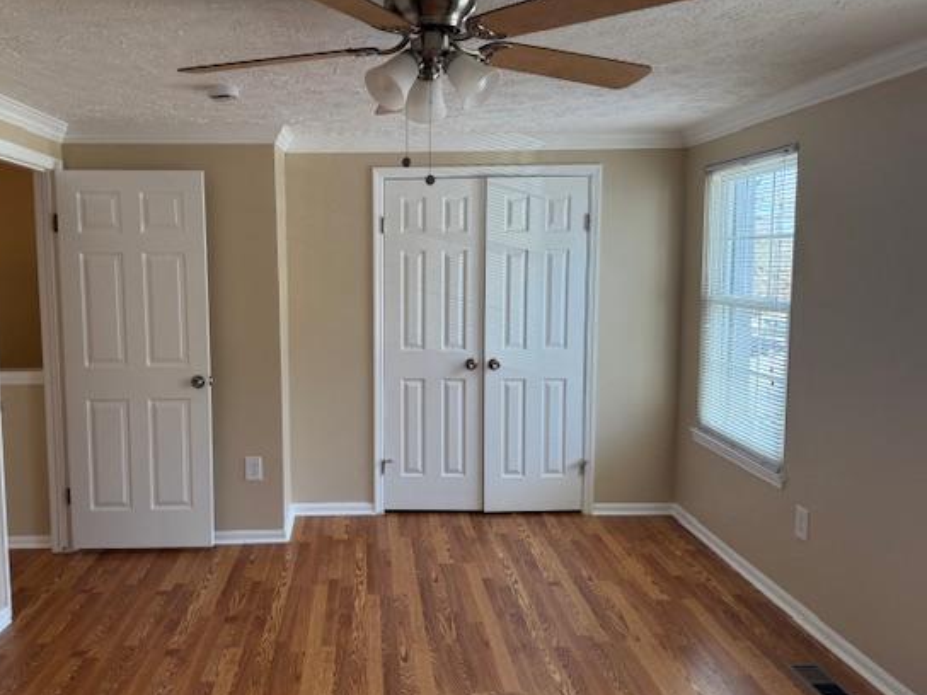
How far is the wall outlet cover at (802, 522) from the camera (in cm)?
293.8
